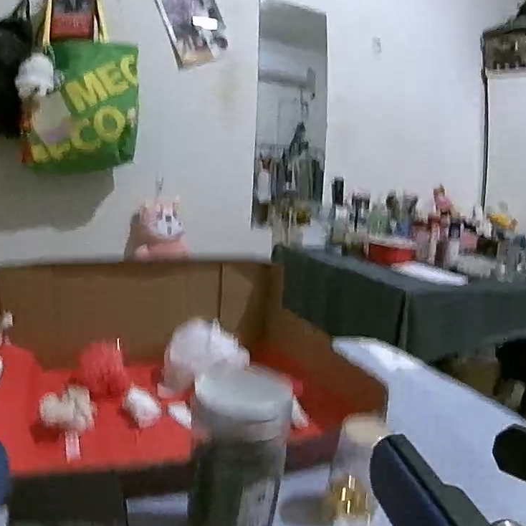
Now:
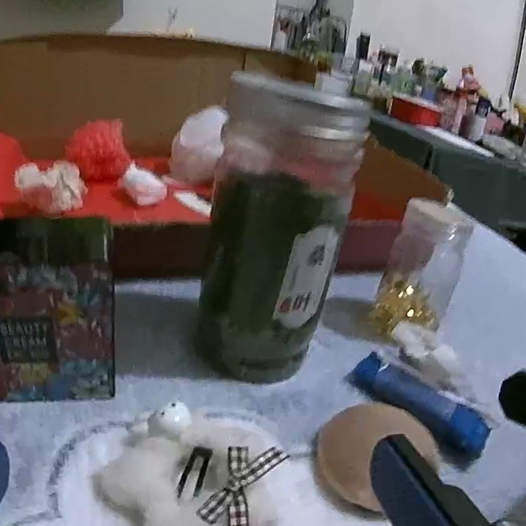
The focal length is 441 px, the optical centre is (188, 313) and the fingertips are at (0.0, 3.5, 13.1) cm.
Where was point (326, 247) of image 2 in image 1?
[266, 492]
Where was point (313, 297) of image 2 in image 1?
[262, 520]
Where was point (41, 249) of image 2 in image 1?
[80, 511]
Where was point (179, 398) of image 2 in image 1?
out of view
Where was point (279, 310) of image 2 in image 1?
out of view
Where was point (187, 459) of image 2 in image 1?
out of view
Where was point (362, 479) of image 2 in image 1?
out of view
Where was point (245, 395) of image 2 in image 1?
out of view
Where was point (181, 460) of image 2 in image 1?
out of view
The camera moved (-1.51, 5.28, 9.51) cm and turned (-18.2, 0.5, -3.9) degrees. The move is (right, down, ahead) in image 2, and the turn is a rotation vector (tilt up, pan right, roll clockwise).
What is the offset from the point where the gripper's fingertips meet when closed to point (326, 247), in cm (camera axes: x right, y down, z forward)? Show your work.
In image 1: (266, 492)
Lens distortion: too large to triangulate
Depth by eye ≈ 16.4 cm
Right of the camera ≈ 5.4 cm
Down from the camera ≈ -2.5 cm
From the fingertips = (right, down, depth) - fingertips = (5.4, -2.5, 16.4) - (0.0, 3.5, 13.1) = (5.4, -6.0, 3.3) cm
Between the fingers? no
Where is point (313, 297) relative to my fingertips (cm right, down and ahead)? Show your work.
In image 1: (262, 520)
Lens distortion: too large to triangulate
Depth by eye ≈ 17.6 cm
Right of the camera ≈ 5.2 cm
Down from the camera ≈ -0.7 cm
From the fingertips = (right, down, depth) - fingertips = (5.2, -0.7, 17.6) - (0.0, 3.5, 13.1) = (5.2, -4.2, 4.5) cm
Between the fingers? no
